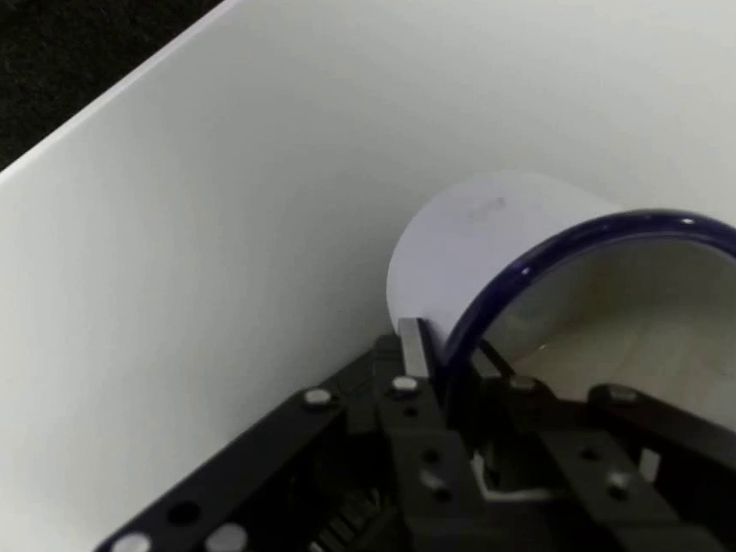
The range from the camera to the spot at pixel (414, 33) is 10 inches.
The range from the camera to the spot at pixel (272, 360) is 12 inches.
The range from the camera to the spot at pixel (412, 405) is 5 inches.
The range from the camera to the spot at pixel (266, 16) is 10 inches.
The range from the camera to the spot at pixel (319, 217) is 11 inches.
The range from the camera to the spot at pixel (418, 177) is 11 inches.
